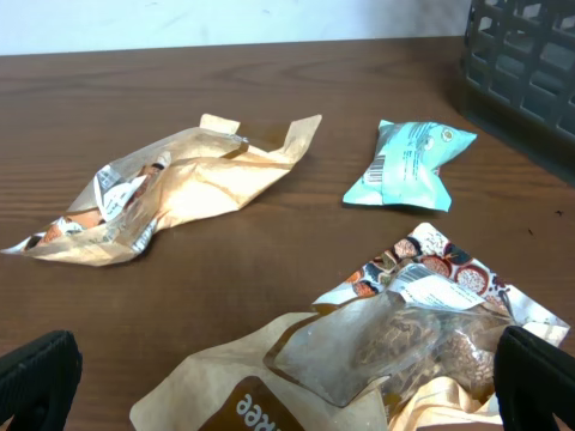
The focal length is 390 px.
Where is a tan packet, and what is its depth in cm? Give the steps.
Location: (189, 178)
Opposite edges: (35, 257), (305, 118)
Size in the image = √((305 - 35)² + (257 - 118)²) = 304 px
Physical size ≈ 21.9 cm
Distance from the camera = focal length × physical size / size in the image = 390 × 21.9 / 304 = 28.1 cm
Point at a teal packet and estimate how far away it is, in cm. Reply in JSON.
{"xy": [418, 145], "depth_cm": 30.4}
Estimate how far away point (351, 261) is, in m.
0.28
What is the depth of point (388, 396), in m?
0.18
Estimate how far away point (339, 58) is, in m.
0.52
